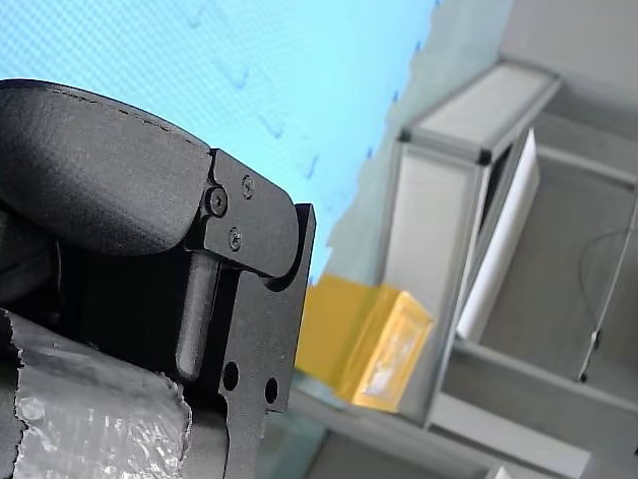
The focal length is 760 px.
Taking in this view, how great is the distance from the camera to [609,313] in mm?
1907

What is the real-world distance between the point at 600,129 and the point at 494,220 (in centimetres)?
57.0

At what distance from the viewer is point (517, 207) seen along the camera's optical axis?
194.8cm

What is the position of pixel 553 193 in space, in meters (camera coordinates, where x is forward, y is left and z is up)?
(2.055, -0.683, 0.127)

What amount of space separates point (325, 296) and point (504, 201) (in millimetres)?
648

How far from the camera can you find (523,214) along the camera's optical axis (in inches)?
80.10

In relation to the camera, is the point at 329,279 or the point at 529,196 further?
the point at 529,196

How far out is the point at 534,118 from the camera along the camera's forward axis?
1.921m

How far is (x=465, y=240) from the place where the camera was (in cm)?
163.3

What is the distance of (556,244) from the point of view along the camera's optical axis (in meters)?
2.018

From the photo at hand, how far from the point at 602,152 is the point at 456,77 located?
0.558 m

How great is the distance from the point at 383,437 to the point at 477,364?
790 millimetres

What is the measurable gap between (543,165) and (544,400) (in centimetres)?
68.0

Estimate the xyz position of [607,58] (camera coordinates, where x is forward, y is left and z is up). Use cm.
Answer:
(196.6, -86.7, 52.9)

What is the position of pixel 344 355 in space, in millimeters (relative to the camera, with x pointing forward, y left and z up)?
(1371, -49, -217)

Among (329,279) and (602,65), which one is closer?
(329,279)

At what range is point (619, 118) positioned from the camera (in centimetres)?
202.8

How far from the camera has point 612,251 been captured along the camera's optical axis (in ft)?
6.358

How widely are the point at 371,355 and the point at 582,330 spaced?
865mm

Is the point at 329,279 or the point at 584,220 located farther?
the point at 584,220

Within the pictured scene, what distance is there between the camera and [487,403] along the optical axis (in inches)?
79.80
